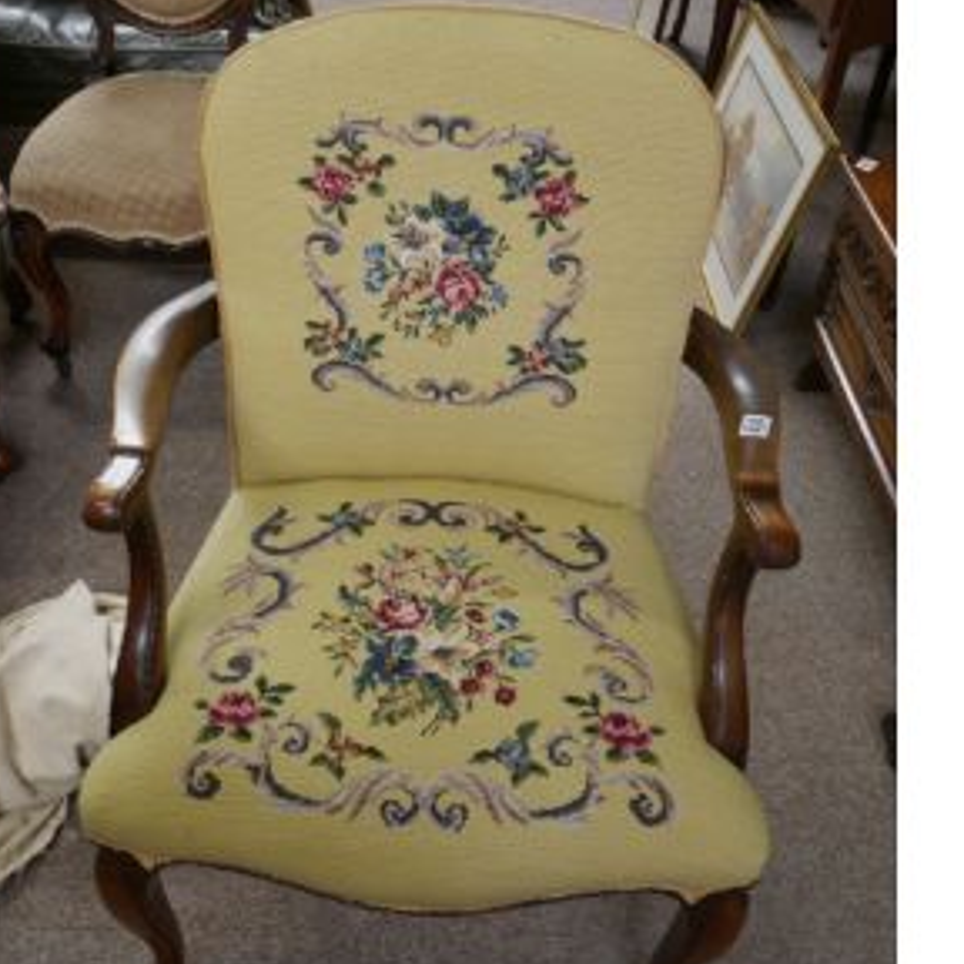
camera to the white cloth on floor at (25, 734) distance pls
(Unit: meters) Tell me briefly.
About 1.71 m.
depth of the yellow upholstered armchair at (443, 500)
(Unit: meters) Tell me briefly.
Depth: 1.48 m.
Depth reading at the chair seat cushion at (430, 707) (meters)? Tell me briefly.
That's 1.27 m.
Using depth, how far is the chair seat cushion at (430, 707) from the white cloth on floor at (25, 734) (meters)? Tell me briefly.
I'd say 0.67 m.
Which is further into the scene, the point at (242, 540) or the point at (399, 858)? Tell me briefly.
Probably the point at (242, 540).
